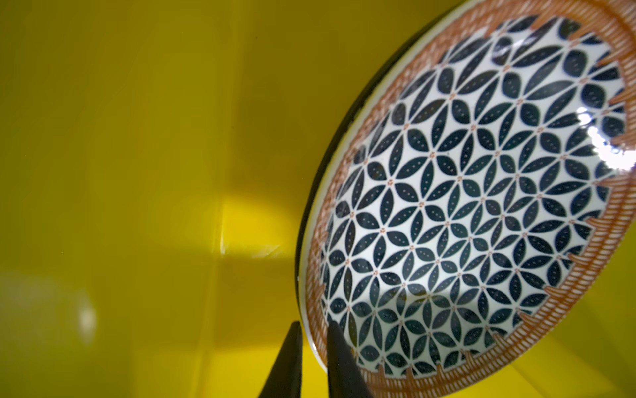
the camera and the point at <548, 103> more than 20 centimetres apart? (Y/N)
N
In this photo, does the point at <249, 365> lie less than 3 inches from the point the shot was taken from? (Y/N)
N
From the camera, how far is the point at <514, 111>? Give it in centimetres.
11.5 centimetres
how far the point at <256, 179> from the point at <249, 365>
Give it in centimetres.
11.2 centimetres
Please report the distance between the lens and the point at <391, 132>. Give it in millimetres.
101 millimetres
